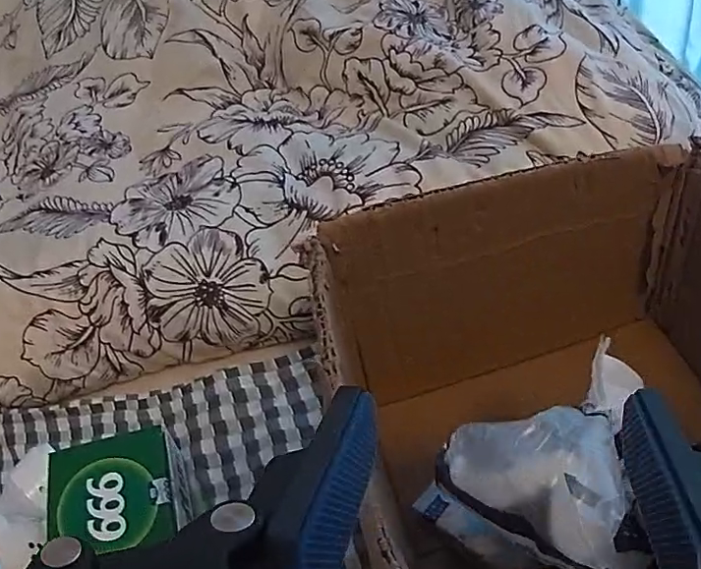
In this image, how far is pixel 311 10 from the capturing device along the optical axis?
1.646 feet

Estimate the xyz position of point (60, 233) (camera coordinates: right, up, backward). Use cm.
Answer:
(-22.4, 3.5, -42.5)

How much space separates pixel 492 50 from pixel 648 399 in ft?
1.358

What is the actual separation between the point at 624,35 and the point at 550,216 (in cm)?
32.5

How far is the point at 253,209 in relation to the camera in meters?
0.433

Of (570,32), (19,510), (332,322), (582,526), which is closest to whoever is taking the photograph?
(582,526)

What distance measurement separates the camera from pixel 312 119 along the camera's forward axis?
489 millimetres

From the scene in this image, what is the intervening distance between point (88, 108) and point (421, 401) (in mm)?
407

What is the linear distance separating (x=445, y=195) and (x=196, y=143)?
270 millimetres

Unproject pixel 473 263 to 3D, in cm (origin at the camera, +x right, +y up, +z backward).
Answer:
(6.4, 1.1, -31.4)

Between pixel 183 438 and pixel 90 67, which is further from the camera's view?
pixel 90 67

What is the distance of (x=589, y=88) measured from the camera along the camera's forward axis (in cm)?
41.9

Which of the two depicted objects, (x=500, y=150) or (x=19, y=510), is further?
(x=500, y=150)

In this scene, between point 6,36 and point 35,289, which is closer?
point 35,289

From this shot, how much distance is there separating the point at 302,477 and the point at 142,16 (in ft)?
1.919

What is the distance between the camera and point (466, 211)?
0.293 meters

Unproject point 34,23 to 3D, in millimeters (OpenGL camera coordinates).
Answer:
(-371, 274, -568)

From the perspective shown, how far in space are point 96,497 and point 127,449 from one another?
3.3 centimetres

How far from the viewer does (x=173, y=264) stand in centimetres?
40.9

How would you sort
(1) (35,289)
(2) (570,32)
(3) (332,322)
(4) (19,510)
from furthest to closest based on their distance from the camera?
(2) (570,32)
(1) (35,289)
(4) (19,510)
(3) (332,322)

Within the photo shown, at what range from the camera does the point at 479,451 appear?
0.670 feet

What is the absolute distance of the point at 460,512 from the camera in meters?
0.209

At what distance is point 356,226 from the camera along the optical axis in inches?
11.22
